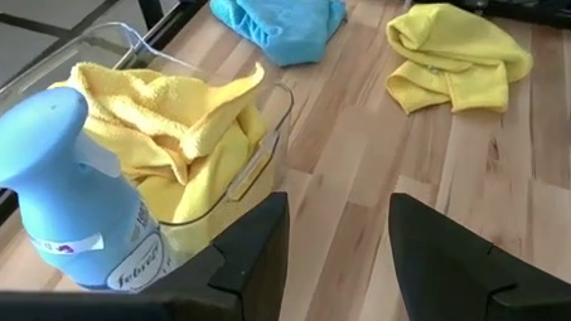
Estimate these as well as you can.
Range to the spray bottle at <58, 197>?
19.2 centimeters

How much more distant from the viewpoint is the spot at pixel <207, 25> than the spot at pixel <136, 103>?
26.7 centimeters

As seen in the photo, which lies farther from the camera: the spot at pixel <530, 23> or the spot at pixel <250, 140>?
The spot at pixel <530, 23>

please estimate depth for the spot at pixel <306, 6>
58.9 centimeters

